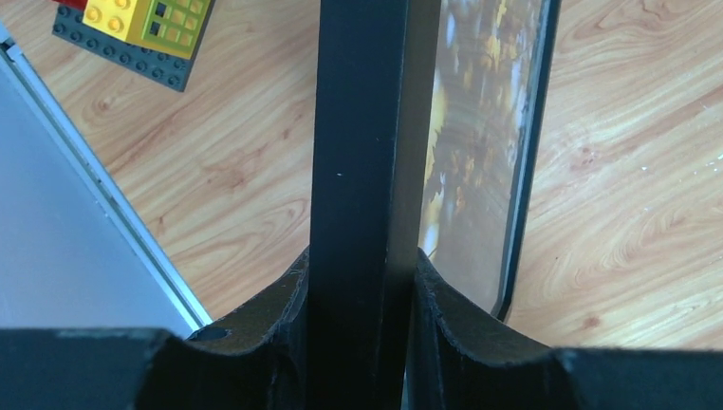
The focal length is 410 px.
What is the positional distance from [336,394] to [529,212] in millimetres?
337

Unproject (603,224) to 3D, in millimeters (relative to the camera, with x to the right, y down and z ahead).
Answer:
(236, 19, 394)

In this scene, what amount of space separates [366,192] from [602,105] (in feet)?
1.185

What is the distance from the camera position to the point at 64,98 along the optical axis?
0.399 metres

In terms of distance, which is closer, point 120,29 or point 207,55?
point 120,29

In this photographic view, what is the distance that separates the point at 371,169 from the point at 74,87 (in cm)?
42.4

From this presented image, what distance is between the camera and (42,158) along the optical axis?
416 mm

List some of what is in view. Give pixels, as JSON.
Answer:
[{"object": "dark grey studded plate", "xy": [118, 47]}]

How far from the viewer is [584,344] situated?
421 millimetres

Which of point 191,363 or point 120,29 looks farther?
point 120,29

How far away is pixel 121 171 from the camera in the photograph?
411mm

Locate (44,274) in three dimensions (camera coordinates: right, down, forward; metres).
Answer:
(-0.279, 0.061, 0.359)

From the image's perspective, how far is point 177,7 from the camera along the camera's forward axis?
32.1cm

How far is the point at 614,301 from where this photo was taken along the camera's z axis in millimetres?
410

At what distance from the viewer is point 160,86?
39.1 cm

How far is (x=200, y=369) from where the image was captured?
0.133ft

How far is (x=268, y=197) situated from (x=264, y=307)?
0.329 metres

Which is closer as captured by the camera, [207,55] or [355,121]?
[355,121]
